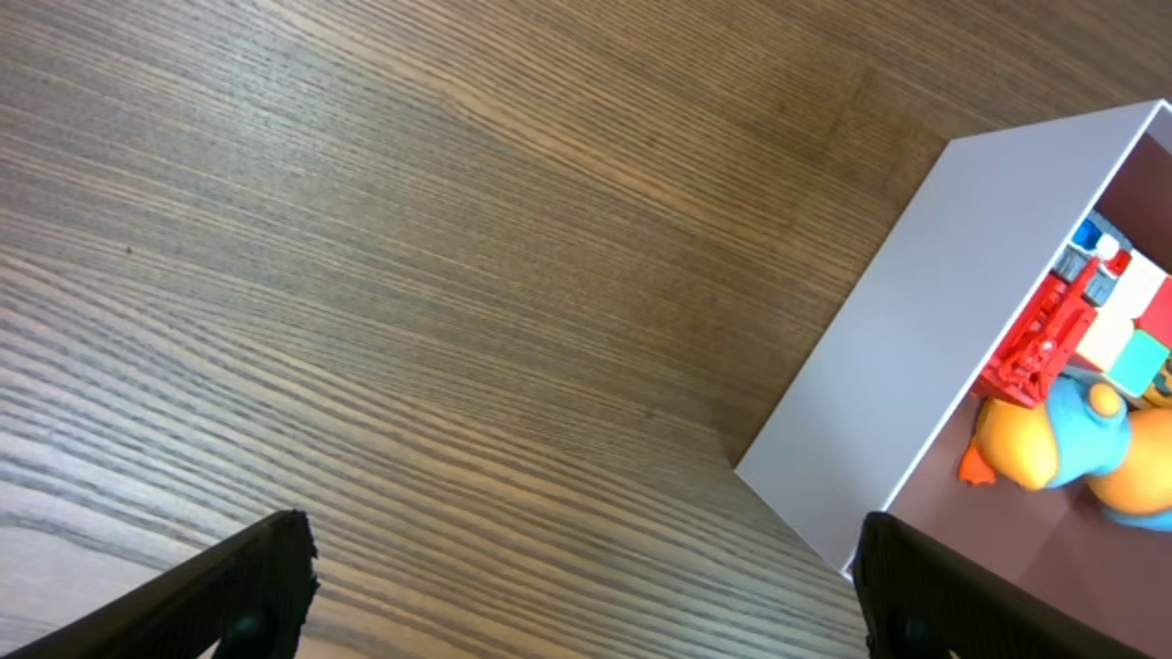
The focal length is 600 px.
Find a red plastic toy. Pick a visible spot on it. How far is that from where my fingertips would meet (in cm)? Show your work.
Where the fingertips would meet: pixel (581, 541), depth ≈ 9.5 cm
Red plastic toy: pixel (1044, 337), depth ≈ 22.5 cm
Forward = object depth - fingertip depth = 22.5 - 9.5 = 13.0 cm
Right of the fingertips ≈ 17.6 cm
Down from the fingertips ≈ -3.1 cm
Straight-line distance = sqrt(forward^2 + right^2 + down^2) = sqrt(13.0^2 + 17.6^2 + (-3.1)^2) = 22.1 cm
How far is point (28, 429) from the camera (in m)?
0.241
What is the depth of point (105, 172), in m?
0.229
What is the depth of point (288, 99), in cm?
23.5
